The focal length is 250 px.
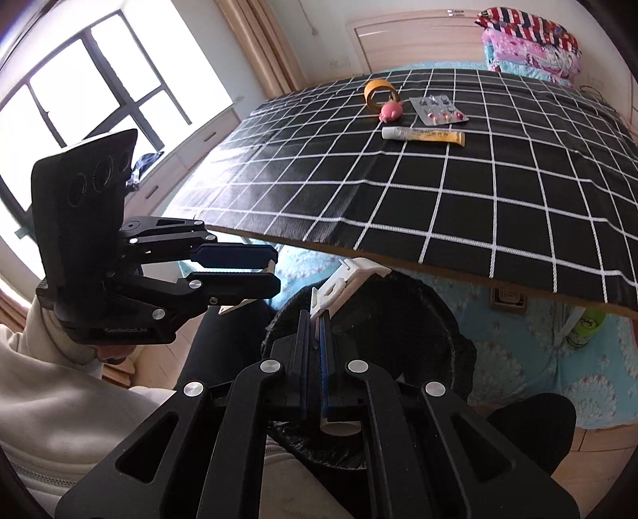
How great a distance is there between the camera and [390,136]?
24.0cm

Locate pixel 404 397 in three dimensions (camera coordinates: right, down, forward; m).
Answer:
(0.029, 0.045, 0.069)

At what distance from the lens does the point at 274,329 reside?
305 millimetres

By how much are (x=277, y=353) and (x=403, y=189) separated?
0.169 metres

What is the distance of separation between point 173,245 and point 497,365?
447 millimetres

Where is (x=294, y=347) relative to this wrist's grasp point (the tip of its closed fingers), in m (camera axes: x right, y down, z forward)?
(-0.010, -0.003, -0.040)

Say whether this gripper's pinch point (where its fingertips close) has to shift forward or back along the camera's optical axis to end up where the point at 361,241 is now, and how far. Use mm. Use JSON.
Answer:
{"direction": "forward", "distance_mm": 49}

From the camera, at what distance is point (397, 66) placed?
1.431m

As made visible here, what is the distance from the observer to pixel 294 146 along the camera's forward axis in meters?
0.326

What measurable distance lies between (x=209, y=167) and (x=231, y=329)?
1.066 ft

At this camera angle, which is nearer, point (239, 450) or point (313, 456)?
point (239, 450)

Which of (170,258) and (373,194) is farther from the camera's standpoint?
(373,194)

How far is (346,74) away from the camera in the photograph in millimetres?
1727

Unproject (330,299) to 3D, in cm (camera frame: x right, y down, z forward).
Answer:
(0.6, 1.8, 11.7)

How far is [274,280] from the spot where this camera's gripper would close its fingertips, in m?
0.039

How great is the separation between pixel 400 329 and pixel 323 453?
7.49 inches

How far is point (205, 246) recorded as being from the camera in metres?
0.152

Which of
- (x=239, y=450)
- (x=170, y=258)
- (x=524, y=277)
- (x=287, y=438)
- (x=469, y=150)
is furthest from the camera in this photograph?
(x=287, y=438)

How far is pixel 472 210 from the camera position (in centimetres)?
15.6

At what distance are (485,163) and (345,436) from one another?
14.15 inches

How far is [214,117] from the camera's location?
138.4 cm

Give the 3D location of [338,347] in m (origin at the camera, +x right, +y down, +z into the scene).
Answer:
(0.008, 0.034, 0.092)

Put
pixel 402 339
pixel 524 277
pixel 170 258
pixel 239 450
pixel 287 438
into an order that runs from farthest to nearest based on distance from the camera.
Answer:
pixel 402 339, pixel 287 438, pixel 170 258, pixel 524 277, pixel 239 450

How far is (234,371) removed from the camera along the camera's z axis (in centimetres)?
34.0

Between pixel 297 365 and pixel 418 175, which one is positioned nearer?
pixel 297 365

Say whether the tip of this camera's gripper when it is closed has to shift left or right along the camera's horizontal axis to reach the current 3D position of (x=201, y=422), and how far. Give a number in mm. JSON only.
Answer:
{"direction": "left", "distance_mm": 36}

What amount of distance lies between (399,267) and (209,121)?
5.710 ft
